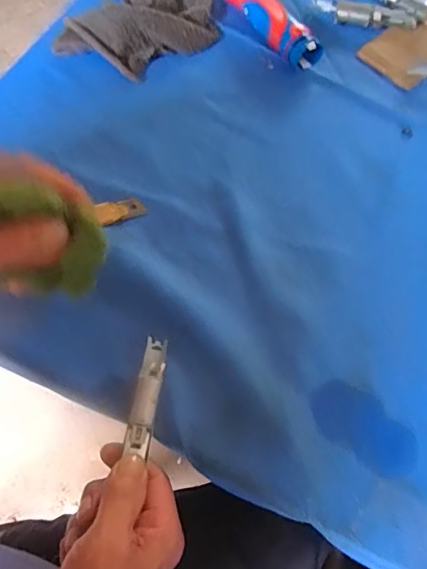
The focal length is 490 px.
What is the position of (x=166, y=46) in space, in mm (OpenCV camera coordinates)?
(-42, -221, 505)

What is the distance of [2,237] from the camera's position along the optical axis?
0.975 ft

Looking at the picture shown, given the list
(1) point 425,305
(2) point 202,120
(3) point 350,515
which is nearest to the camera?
(3) point 350,515

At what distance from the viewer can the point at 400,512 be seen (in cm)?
30.7

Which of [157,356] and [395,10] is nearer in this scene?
[157,356]

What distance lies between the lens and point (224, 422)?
341 mm

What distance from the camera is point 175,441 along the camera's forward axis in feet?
1.098

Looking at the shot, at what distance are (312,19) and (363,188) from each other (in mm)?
213

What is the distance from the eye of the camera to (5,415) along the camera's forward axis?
997 millimetres

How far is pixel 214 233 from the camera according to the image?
42.0 cm

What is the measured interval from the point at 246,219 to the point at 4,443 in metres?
0.793

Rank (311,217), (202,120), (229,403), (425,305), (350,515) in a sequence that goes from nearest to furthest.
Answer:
(350,515) → (229,403) → (425,305) → (311,217) → (202,120)

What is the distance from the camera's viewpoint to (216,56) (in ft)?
1.681

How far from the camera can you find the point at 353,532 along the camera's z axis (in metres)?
0.304

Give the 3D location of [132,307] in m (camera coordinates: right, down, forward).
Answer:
(-0.063, 0.020, 0.396)

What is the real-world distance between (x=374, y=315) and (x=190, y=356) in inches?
5.93

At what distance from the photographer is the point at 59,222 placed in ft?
1.007

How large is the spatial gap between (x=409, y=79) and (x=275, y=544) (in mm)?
472

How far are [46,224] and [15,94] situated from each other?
24.3 centimetres

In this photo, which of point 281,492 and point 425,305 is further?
point 425,305

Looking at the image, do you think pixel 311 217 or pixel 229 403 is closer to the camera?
pixel 229 403

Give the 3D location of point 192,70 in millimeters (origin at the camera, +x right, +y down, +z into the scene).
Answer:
(-18, -200, 503)

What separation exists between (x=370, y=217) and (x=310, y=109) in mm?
122
